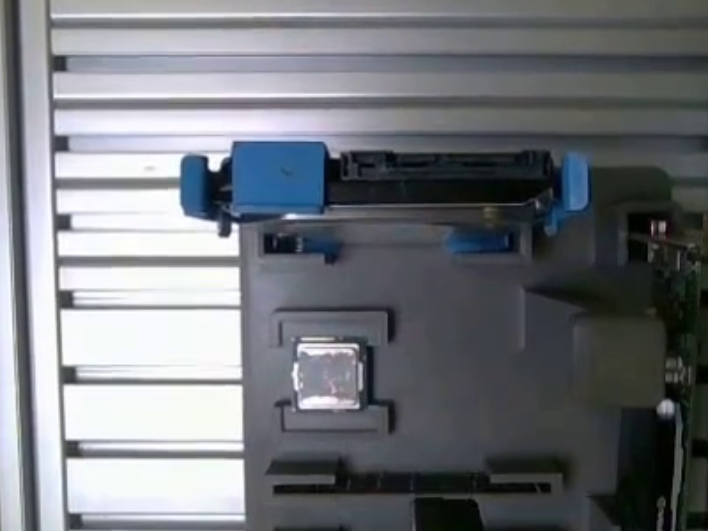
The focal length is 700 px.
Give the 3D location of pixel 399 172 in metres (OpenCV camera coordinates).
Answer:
(0.013, -0.026, 0.203)

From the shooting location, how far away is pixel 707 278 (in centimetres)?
34.9

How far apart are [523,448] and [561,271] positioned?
9.2cm

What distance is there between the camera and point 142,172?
0.363 m

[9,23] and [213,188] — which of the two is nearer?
[213,188]

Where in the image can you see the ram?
(678,324)

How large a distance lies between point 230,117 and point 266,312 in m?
0.100

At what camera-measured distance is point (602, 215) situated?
33.1 centimetres

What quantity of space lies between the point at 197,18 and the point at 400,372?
0.204 metres

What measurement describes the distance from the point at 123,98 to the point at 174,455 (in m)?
0.185

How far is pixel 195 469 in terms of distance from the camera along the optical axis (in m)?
0.365

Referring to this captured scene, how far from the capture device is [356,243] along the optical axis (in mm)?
340

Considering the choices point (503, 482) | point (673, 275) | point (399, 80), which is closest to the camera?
point (673, 275)

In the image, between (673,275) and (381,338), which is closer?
(673,275)

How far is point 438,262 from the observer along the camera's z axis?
347mm

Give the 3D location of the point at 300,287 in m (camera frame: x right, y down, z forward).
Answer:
(-0.026, 0.011, 0.351)

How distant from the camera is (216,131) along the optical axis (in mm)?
361

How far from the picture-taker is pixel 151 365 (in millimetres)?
365
